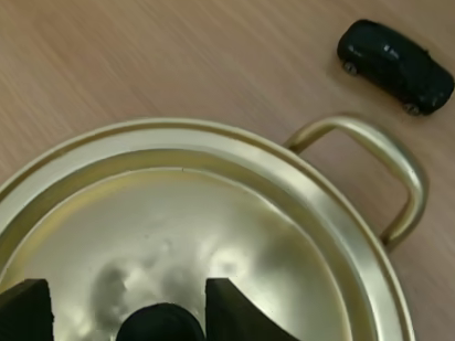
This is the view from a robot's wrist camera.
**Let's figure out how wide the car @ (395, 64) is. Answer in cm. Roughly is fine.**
To grasp the car @ (395, 64), the gripper must open about 3 centimeters.

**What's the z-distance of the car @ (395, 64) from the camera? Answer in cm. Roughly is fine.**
The car @ (395, 64) lies at roughly 24 centimeters from the camera.

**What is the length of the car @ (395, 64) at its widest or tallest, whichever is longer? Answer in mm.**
Measured end to end, the car @ (395, 64) is approximately 67 millimeters.

